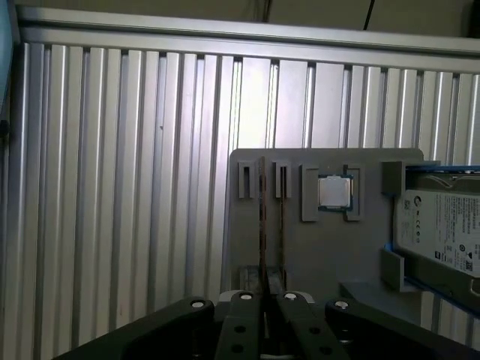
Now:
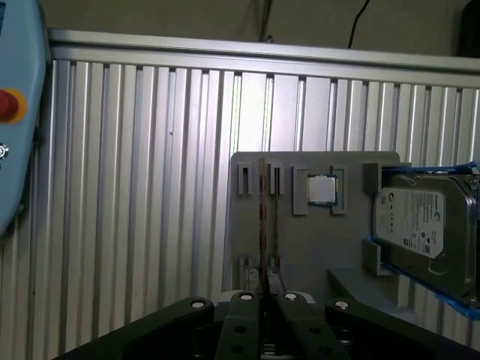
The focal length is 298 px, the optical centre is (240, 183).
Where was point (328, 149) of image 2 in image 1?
[341, 146]
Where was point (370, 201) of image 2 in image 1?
[390, 205]
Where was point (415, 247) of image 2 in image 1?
[451, 262]
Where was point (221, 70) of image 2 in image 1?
[219, 55]
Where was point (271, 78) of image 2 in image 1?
[276, 64]
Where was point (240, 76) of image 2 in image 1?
[240, 61]
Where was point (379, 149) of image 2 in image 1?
[400, 146]
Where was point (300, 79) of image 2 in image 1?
[309, 66]
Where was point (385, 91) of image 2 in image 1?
[407, 79]
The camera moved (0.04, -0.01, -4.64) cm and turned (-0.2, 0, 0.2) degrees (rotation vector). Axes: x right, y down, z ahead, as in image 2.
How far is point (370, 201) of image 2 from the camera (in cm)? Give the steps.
In image 1: (390, 205)
Lens distortion: small
With the camera's turn undone = (390, 205) rotated by (0.2, 0, -0.2) degrees = (390, 203)
Parallax in x = 390 - 370 = 20 px
Pixels from centre = 390 - 240 = 150 px
Depth = (focal length * move right - pixels from centre * move ahead) / parallax = (298 * 0.04 - 150 * (-4.64)) / 20 = (11.92 - (-696)) / 20 = 707.92 / 20 = 35.4 cm
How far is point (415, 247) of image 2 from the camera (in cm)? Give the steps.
In image 1: (451, 262)
Lens distortion: small
With the camera's turn undone = (451, 262) rotated by (0.2, 0, -0.2) degrees = (451, 260)
Parallax in x = 451 - 415 = 36 px
Pixels from centre = 451 - 240 = 211 px
Depth = (focal length * move right - pixels from centre * move ahead) / parallax = (298 * 0.04 - 211 * (-4.64)) / 36 = (11.92 - (-979.04)) / 36 = 990.96 / 36 = 27.5 cm
